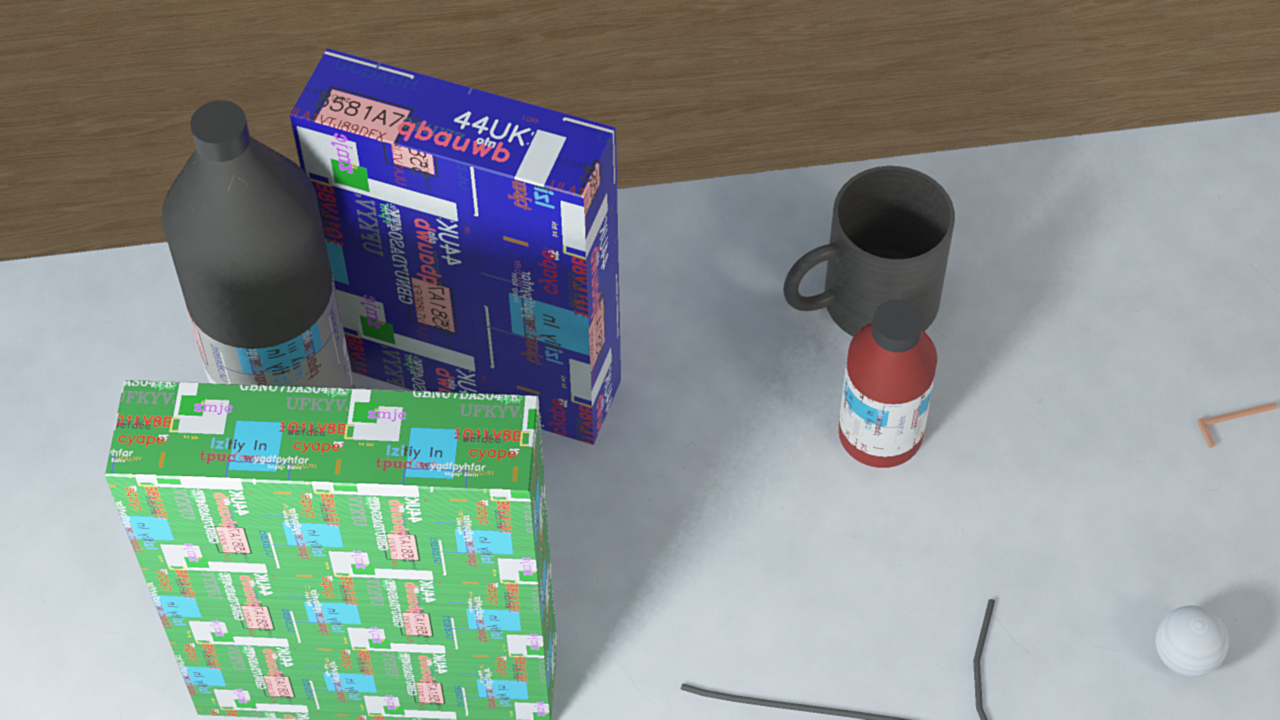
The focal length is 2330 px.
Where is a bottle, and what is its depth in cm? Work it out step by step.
Location: (253, 260)
Endpoints: (175, 266), (324, 236)
Span in the image = √((324 - 175)² + (266 - 236)²) = 152 px
Actual span ≈ 8.5 cm
Distance = focal length × actual span / span in the image = 2330 × 8.5 / 152 = 130.3 cm
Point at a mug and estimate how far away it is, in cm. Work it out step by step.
Location: (882, 229)
Endpoints: (844, 330), (920, 172)
Span in the image = √((920 - 844)² + (330 - 172)²) = 175 px
Actual span ≈ 11.6 cm
Distance = focal length × actual span / span in the image = 2330 × 11.6 / 175 = 154.4 cm
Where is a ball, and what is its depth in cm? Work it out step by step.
Location: (1192, 641)
Endpoints: (1156, 641), (1228, 641)
Span in the image = 1228 - 1156 = 72 px
Actual span ≈ 4.2 cm
Distance = focal length × actual span / span in the image = 2330 × 4.2 / 72 = 135.9 cm
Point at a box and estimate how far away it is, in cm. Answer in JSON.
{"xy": [342, 548], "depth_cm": 121.9}
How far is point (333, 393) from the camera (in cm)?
119.3
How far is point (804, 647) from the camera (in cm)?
143.0
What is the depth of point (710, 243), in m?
1.60
